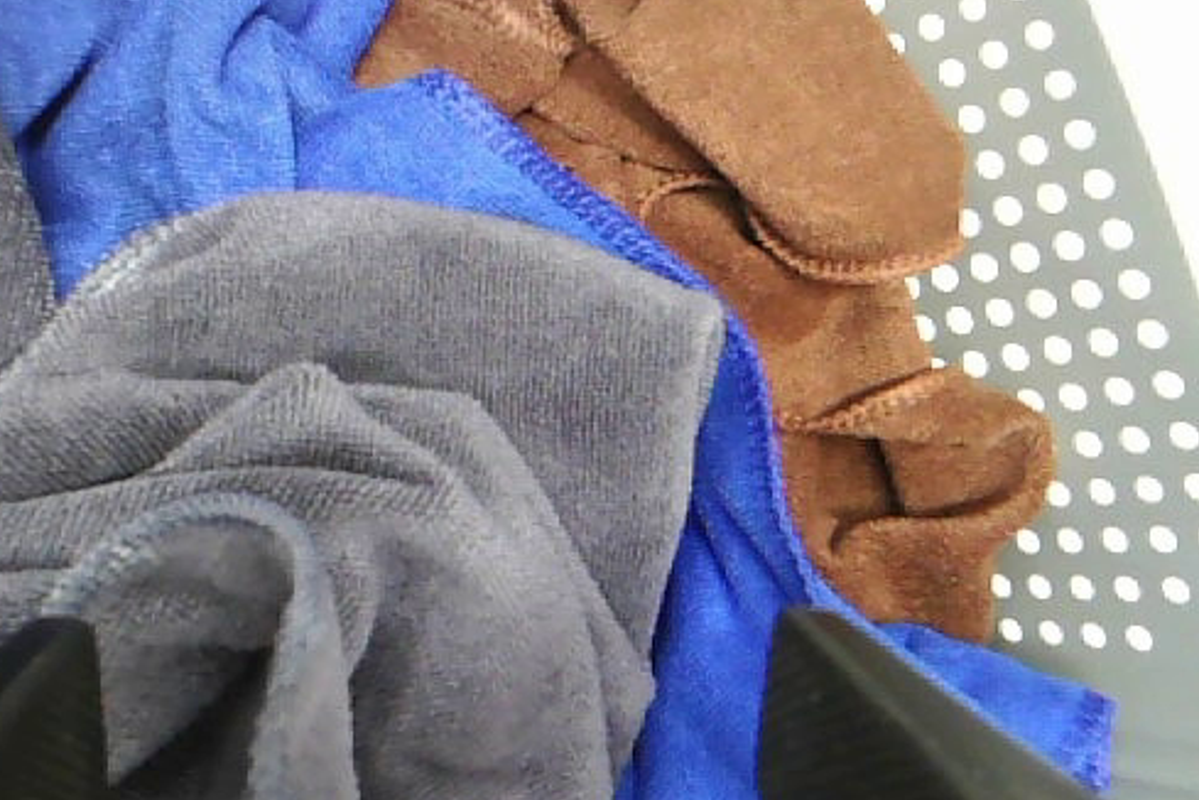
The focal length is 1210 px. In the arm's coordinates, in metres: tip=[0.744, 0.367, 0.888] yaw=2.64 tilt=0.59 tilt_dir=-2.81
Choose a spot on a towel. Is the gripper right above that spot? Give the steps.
Towel: pixel (361, 548)
Where the gripper would land: (356, 670)
Offset right in the image: about 0.016 m
Offset up in the image: about 0.011 m
Image right, in the arm's axes = (cos(yaw), sin(yaw)) = (cos(2.64), sin(2.64)) = (-0.877, 0.481)
Image up, in the arm's axes = (-sin(yaw), cos(yaw)) = (-0.481, -0.877)
Move = offset right * image right + offset up * image up = 0.016 * (-0.877, 0.481) + 0.011 * (-0.481, -0.877) = (-0.019, -0.002) m
Target = tip + move = (0.744, 0.367) + (-0.019, -0.002) = (0.725, 0.365) m
Length of the move = sqrt((-0.019)^2 + (-0.002)^2) = 0.019 m
Lined up (within 0.02 m)? 0.019 < 0.02, so yes
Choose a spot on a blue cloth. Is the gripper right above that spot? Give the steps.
Blue cloth: pixel (165, 45)
Where the gripper would land: (356, 670)
Offset right in the image: about -0.005 m
Offset up in the image: about 0.096 m
Image right, in the arm's axes = (cos(yaw), sin(yaw)) = (cos(2.64), sin(2.64)) = (-0.877, 0.481)
Image up, in the arm's axes = (-sin(yaw), cos(yaw)) = (-0.481, -0.877)
Move = offset right * image right + offset up * image up = -0.005 * (-0.877, 0.481) + 0.096 * (-0.481, -0.877) = (-0.042, -0.087) m
Target = tip + move = (0.744, 0.367) + (-0.042, -0.087) = (0.702, 0.280) m
Length of the move = sqrt((-0.042)^2 + (-0.087)^2) = 0.097 m
Lined up (within 0.02 m)? 0.097 >= 0.02, so no
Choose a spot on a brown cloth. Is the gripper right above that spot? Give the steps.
Brown cloth: pixel (692, 55)
Where the gripper would land: (356, 670)
Offset right in the image: about 0.098 m
Offset up in the image: about 0.106 m
Image right, in the arm's axes = (cos(yaw), sin(yaw)) = (cos(2.64), sin(2.64)) = (-0.877, 0.481)
Image up, in the arm's axes = (-sin(yaw), cos(yaw)) = (-0.481, -0.877)
Move = offset right * image right + offset up * image up = 0.098 * (-0.877, 0.481) + 0.106 * (-0.481, -0.877) = (-0.137, -0.046) m
Target = tip + move = (0.744, 0.367) + (-0.137, -0.046) = (0.607, 0.321) m
Length of the move = sqrt((-0.137)^2 + (-0.046)^2) = 0.145 m
Lined up (within 0.02 m)? 0.145 >= 0.02, so no
